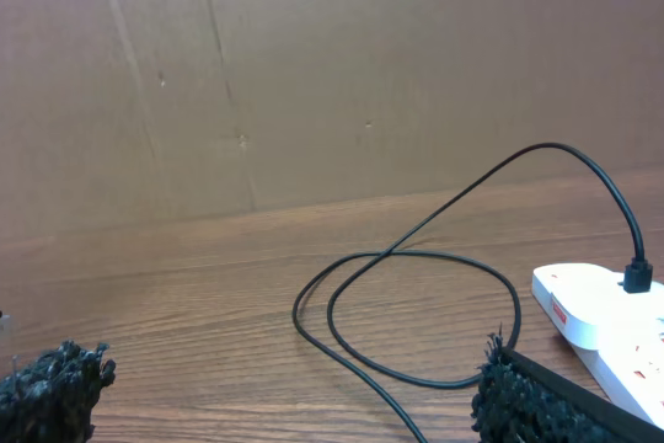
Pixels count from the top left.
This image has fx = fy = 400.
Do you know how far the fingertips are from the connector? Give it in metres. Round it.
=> 0.29 metres.
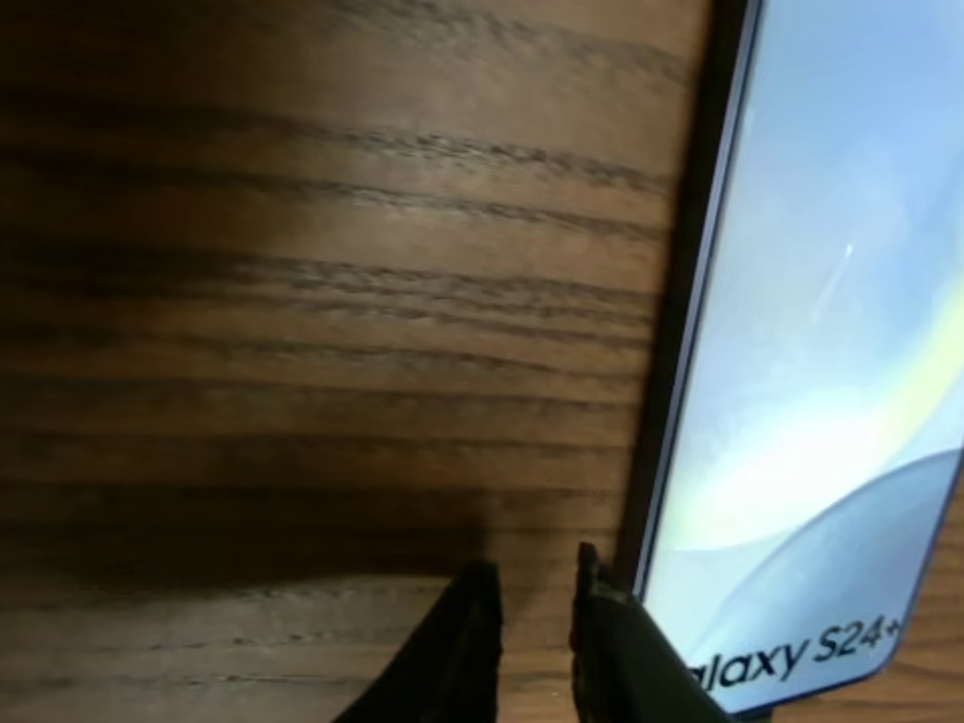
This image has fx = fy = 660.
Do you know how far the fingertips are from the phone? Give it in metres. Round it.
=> 0.09 metres.
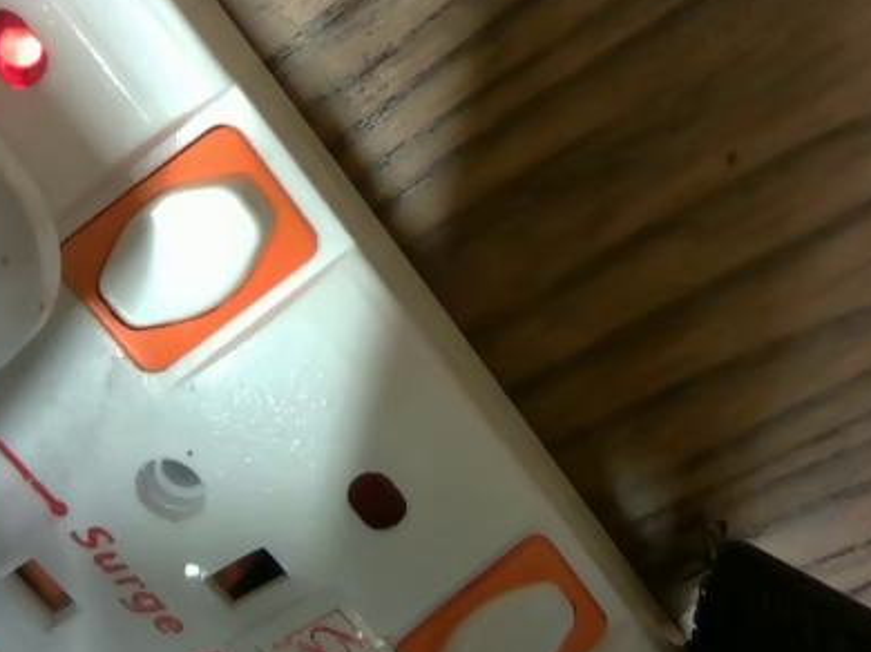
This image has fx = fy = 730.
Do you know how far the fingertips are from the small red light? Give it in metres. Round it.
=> 0.07 metres.
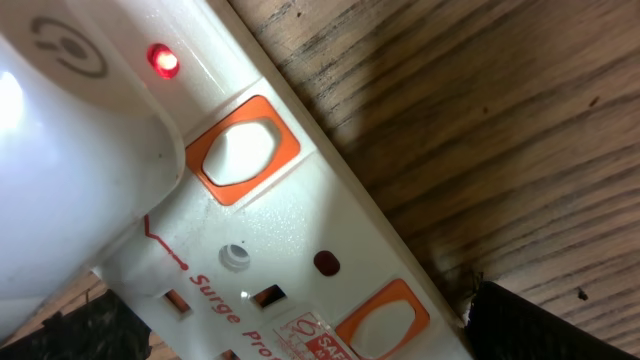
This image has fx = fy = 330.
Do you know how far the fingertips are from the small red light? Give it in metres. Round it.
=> 0.07 metres.
